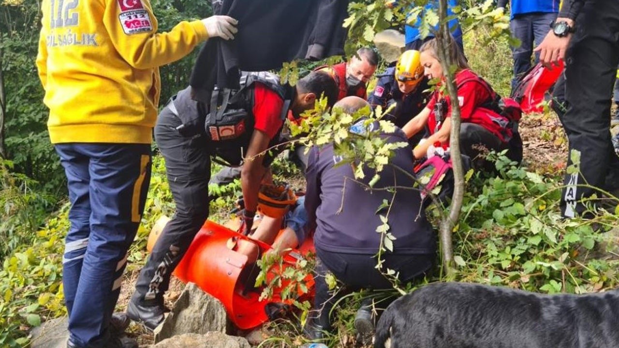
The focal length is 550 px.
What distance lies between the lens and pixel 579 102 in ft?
9.41

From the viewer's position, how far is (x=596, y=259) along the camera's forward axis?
273 centimetres

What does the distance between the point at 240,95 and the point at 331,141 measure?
899 mm

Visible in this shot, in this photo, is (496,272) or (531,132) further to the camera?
(531,132)

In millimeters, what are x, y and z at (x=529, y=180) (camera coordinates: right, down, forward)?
(1344, 40, 3350)

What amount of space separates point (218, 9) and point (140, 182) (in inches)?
40.5

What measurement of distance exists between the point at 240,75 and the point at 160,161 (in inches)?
177

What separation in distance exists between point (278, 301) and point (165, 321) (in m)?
0.66

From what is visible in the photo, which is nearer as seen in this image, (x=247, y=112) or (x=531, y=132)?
(x=247, y=112)

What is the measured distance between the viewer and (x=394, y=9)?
240 cm

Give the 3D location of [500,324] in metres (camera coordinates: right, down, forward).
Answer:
(0.64, 0.50, 1.85)

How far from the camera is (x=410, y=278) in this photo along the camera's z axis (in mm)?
2756

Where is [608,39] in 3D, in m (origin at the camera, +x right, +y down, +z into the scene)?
(1.50, -0.67, 2.75)

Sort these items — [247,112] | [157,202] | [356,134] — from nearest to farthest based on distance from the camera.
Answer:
[356,134]
[247,112]
[157,202]

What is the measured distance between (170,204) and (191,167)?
220cm

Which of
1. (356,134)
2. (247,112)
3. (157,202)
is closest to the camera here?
(356,134)

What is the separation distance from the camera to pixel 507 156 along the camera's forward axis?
4.00m

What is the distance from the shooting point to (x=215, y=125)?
10.4 ft

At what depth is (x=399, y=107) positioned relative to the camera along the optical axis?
5.04 metres

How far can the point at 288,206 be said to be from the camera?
3820mm

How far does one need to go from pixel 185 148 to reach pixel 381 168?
1386 millimetres

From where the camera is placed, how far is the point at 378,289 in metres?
2.80

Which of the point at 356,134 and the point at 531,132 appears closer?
the point at 356,134
